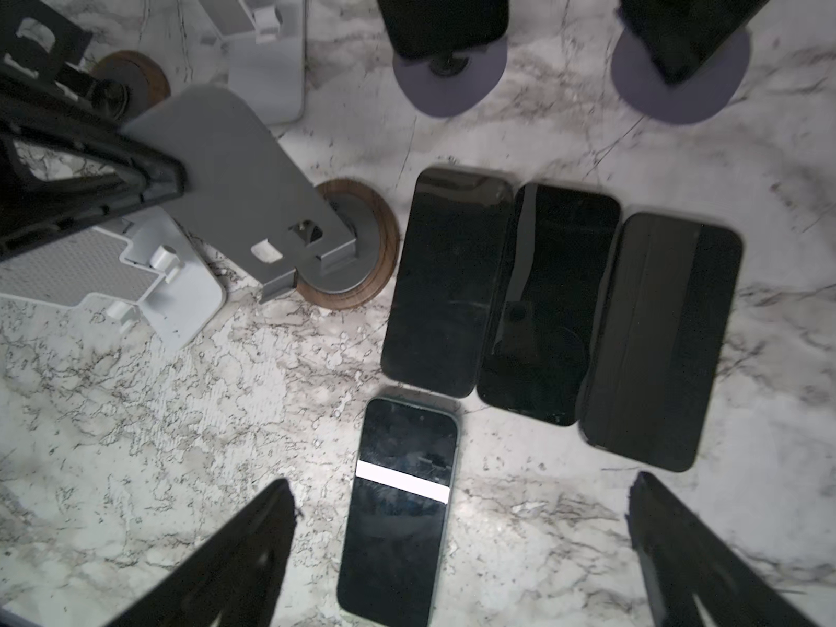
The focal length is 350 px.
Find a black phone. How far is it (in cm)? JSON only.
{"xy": [682, 29], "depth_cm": 17.9}
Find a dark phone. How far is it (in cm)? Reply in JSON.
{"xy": [431, 27], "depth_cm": 20.2}
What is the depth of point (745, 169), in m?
0.226
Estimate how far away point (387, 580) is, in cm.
24.7
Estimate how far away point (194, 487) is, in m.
0.283
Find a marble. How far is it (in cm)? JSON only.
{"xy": [125, 440], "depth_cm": 29.6}
